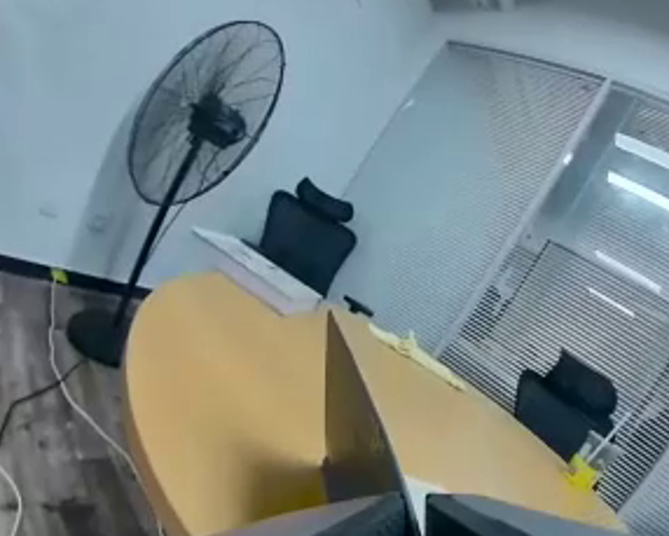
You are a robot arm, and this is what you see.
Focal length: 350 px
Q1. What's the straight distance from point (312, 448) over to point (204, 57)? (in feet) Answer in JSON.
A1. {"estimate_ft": 4.8}

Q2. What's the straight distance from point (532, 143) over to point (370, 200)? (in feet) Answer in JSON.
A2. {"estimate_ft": 3.1}

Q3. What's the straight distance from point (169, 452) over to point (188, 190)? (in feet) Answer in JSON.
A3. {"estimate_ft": 4.5}

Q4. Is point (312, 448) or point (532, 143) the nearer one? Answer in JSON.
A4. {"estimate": "point (312, 448)"}

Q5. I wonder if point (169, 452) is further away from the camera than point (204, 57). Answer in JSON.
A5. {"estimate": false}

